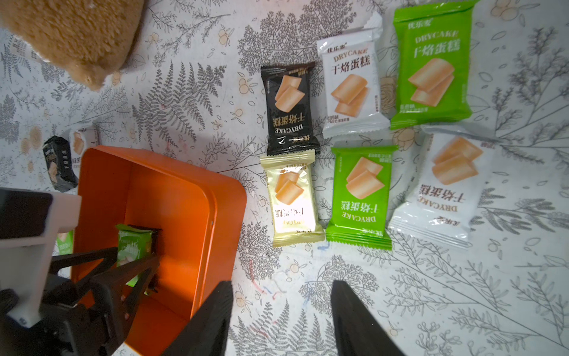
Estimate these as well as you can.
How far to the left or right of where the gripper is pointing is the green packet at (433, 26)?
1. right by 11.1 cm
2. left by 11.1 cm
1.
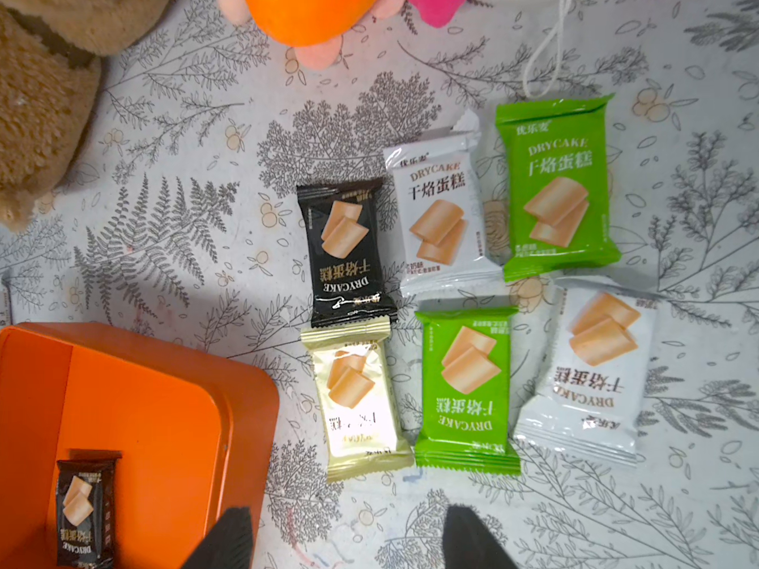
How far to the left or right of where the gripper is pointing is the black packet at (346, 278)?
Left by 0.2 cm.
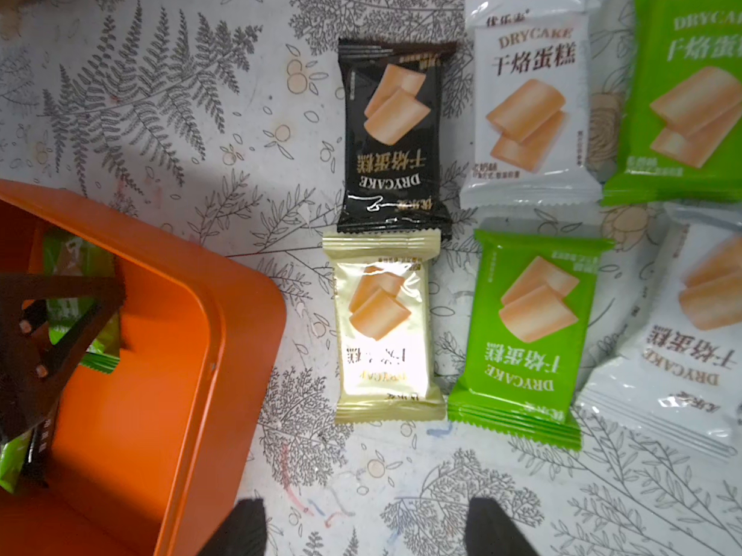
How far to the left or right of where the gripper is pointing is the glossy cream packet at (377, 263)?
Right by 0.4 cm.
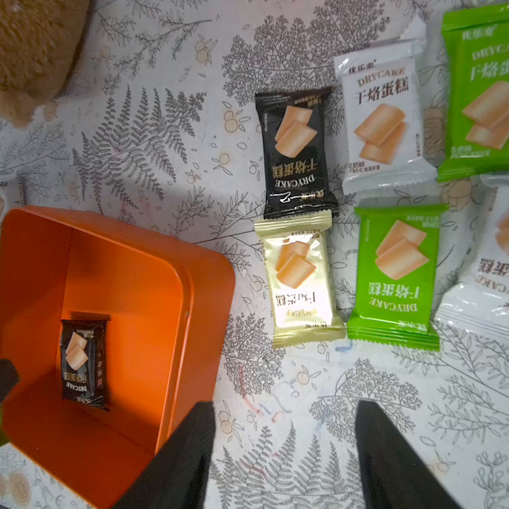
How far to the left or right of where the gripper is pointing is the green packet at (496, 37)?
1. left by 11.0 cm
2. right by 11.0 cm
2.
